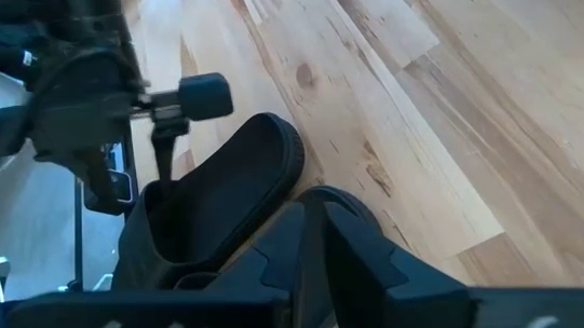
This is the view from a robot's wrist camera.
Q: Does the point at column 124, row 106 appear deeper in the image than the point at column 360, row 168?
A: no
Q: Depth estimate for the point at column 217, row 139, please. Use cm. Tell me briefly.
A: About 37.6cm from the camera.
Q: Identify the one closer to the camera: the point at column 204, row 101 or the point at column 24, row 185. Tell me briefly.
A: Looks like the point at column 204, row 101.
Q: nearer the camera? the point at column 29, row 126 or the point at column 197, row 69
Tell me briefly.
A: The point at column 29, row 126, I think.
